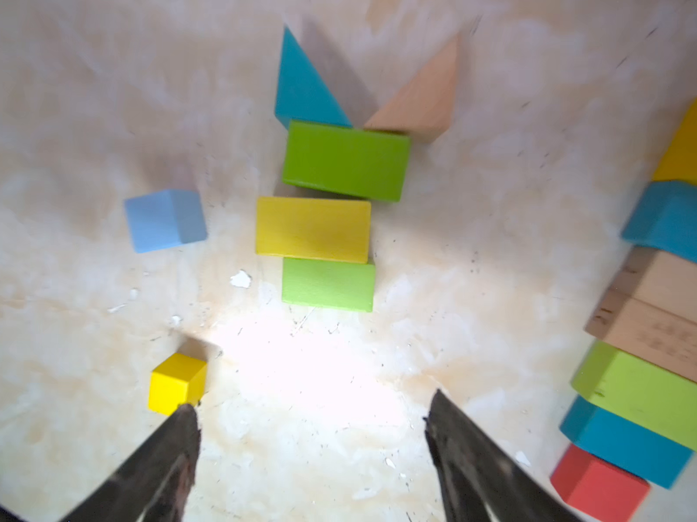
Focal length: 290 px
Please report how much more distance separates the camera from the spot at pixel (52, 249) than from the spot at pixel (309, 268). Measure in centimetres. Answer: 3.1 cm.
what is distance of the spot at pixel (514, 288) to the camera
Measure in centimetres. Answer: 18.0 cm.
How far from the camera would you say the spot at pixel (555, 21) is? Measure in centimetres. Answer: 16.1 cm.
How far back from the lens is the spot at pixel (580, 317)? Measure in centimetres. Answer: 18.1 cm.
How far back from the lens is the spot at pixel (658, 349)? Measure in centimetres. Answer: 16.7 cm.
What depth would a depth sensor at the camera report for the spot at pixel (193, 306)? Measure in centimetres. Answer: 19.0 cm.
